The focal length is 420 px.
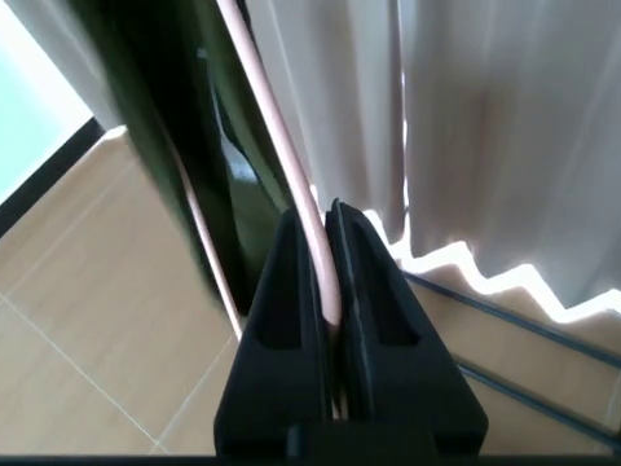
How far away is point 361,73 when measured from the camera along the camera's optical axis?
0.695 metres

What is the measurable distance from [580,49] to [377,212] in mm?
564

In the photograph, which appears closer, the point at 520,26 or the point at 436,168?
the point at 520,26

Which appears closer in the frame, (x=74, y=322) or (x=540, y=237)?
(x=540, y=237)

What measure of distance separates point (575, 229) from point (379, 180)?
391 millimetres

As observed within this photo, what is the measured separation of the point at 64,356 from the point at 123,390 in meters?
0.240

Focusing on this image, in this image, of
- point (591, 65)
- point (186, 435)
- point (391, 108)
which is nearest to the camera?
point (591, 65)

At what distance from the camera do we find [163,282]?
1.231 m

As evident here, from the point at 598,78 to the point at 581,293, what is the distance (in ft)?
1.915

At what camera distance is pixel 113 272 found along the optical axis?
1292mm

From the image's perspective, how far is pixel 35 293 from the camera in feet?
4.300

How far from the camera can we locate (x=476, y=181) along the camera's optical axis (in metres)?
0.843

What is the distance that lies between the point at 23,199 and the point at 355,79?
139.3 centimetres

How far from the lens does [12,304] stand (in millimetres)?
1307

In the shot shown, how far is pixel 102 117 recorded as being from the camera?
1.494 metres

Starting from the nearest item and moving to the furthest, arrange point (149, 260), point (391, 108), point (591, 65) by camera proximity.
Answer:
1. point (591, 65)
2. point (391, 108)
3. point (149, 260)

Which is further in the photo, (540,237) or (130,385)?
(130,385)

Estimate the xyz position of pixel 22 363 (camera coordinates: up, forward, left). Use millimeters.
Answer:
(-383, 1188, 848)

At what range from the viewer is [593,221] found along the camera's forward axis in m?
0.799

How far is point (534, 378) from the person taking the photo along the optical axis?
35.50 inches

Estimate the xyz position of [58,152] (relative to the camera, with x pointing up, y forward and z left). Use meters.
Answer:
(0.309, 1.556, 0.962)

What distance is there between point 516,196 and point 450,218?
0.162 metres

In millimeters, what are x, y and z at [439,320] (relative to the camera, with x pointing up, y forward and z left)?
(-206, 1006, -302)
